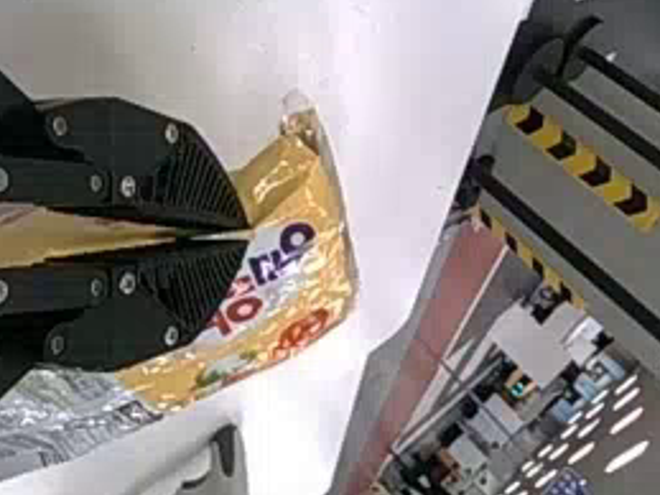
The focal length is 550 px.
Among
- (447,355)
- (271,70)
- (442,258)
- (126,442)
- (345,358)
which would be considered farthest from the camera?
(447,355)

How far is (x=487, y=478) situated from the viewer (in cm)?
888.4

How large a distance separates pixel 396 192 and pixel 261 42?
23.6cm

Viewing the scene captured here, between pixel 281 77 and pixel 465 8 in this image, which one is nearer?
pixel 281 77

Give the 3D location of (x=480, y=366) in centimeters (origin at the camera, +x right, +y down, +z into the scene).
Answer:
(209.8, 165.7, 753.2)

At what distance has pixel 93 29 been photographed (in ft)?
0.728

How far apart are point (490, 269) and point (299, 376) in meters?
3.793

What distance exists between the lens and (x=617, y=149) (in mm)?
2272

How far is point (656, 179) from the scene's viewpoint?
7.244 feet

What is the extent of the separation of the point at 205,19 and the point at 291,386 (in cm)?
48.9

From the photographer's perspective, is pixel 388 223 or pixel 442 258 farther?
pixel 442 258

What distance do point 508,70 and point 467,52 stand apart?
6.315 feet

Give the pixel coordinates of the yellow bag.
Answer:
(309,281)

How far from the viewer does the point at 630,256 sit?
2181 mm

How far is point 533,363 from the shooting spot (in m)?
6.358

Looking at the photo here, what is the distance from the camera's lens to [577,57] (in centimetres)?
240.1

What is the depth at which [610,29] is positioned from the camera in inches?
98.60

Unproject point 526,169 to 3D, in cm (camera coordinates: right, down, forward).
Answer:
(90.1, -35.8, 243.9)
